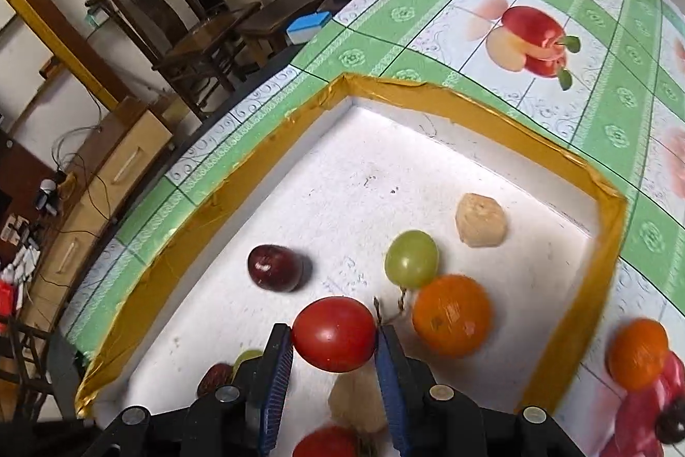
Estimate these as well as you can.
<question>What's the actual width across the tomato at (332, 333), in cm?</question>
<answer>I'd estimate 3.0cm.</answer>
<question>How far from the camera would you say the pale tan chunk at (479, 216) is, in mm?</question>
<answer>Around 143mm.</answer>
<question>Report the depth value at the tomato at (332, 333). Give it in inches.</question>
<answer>Approximately 4.2in.</answer>
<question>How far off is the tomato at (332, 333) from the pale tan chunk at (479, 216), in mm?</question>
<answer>Roughly 92mm.</answer>
